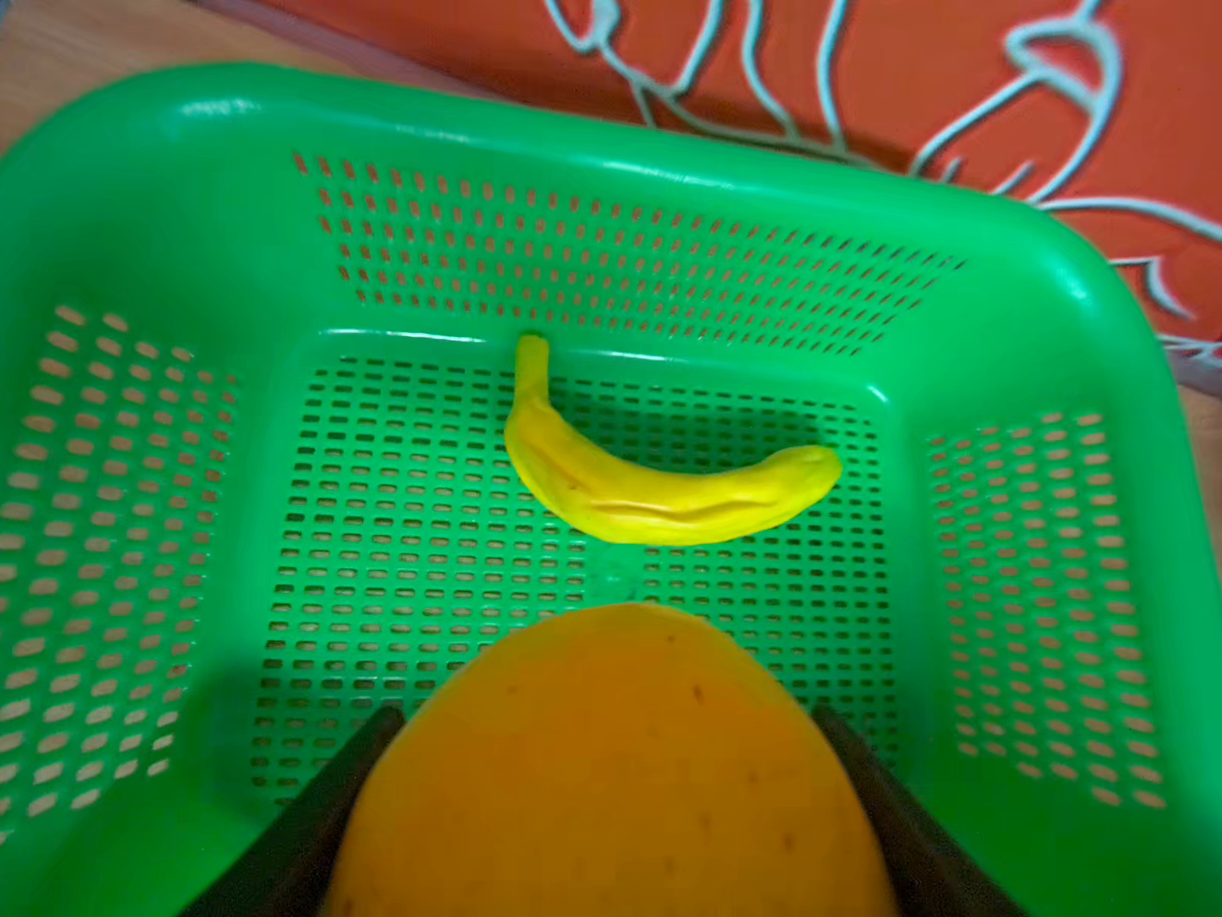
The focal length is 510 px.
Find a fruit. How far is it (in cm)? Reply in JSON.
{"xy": [563, 724], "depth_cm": 6.2}
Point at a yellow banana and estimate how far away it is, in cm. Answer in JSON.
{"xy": [628, 504], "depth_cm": 20.5}
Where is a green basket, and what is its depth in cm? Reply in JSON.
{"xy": [202, 529], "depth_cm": 19.0}
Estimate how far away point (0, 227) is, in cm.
12.9
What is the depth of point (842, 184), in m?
0.18
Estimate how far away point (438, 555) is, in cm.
21.9
